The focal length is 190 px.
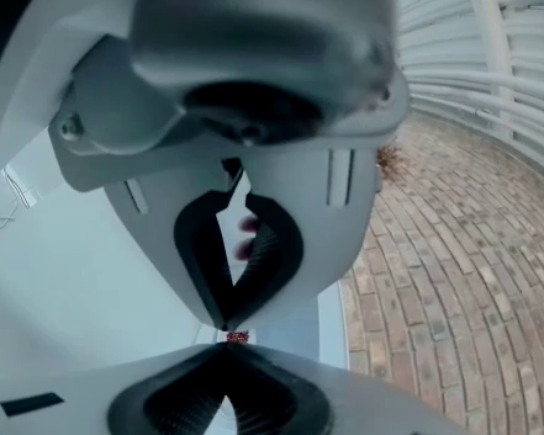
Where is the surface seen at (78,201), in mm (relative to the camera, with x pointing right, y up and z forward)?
(-245, 33, 163)

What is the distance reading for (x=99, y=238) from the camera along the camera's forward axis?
18.2cm

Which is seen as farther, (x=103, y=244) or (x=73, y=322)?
(x=103, y=244)

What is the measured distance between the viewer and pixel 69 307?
0.382ft

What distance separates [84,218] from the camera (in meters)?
0.168

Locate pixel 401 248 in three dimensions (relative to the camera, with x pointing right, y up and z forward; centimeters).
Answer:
(45.0, -9.0, 60.3)

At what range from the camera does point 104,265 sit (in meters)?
0.178

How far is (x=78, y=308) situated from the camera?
12.6 cm

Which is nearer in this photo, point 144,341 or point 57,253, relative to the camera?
point 57,253

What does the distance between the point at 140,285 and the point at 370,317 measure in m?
0.560

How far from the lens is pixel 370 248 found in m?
0.648

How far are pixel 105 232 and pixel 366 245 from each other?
746 mm

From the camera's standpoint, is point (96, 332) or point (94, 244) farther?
point (94, 244)

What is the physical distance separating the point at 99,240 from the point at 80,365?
166 millimetres

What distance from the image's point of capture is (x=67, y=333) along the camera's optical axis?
10.2 centimetres

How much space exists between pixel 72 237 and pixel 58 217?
0.030m

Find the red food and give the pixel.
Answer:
(236, 338)

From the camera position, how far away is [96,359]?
12.0 cm
